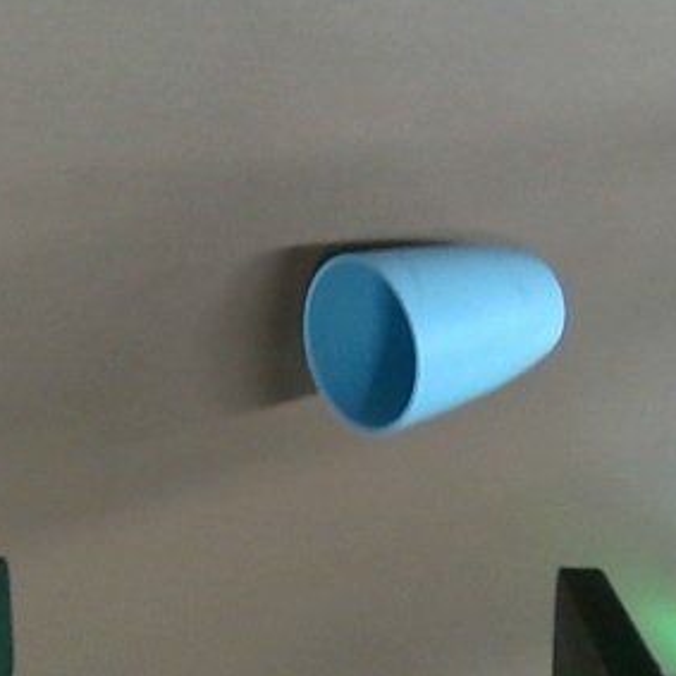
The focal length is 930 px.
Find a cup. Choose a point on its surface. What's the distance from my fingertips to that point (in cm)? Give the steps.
Where the fingertips would meet: at (283, 618), depth ≈ 16.4 cm
Cup: at (435, 338), depth ≈ 36.7 cm
Ahead = object depth - fingertip depth = 36.7 - 16.4 = 20.3 cm
Right of the fingertips ≈ 4.8 cm
Down from the fingertips ≈ -3.5 cm
Total distance = sqrt(ahead^2 + right^2 + down^2) = sqrt(20.3^2 + 4.8^2 + (-3.5)^2) = 21.2 cm
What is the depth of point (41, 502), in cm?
38.1
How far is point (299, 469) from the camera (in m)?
0.45
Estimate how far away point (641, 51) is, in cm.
47.3
